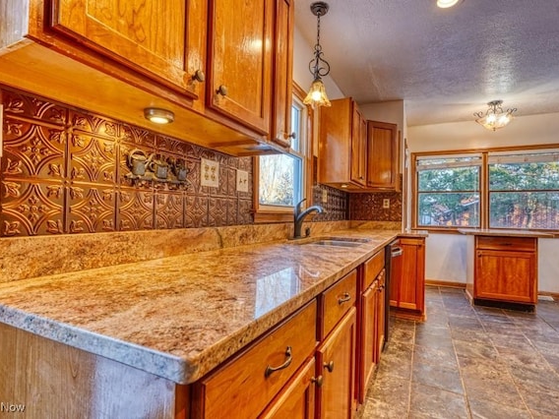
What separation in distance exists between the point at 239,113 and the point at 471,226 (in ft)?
15.0

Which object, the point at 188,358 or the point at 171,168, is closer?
the point at 188,358

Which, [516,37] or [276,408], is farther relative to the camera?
[516,37]

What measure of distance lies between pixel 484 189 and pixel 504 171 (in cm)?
34

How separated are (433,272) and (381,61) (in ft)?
10.6

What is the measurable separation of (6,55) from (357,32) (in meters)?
2.27

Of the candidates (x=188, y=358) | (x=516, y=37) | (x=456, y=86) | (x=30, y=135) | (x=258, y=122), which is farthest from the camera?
(x=456, y=86)

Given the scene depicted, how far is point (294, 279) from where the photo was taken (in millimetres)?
852

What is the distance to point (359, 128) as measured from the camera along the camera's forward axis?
9.86 feet

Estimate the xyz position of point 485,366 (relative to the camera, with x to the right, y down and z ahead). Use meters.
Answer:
(1.41, 1.07, 2.10)

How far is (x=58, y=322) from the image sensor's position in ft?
1.62

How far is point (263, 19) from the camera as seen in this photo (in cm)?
115

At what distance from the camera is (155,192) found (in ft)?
3.63

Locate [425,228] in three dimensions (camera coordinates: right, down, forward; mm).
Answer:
(2225, 291, 4676)

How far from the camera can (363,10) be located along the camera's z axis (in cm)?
204

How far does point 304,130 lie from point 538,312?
10.8ft

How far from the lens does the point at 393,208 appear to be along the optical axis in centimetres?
366

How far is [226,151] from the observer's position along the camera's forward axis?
1.45 meters

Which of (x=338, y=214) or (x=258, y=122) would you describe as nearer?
(x=258, y=122)

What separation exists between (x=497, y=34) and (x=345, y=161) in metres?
1.42

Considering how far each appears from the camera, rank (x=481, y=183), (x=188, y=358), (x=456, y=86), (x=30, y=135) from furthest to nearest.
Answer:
1. (x=481, y=183)
2. (x=456, y=86)
3. (x=30, y=135)
4. (x=188, y=358)

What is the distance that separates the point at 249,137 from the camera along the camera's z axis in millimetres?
1155

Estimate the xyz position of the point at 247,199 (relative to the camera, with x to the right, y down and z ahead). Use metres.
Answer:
(-0.17, -0.06, 1.68)
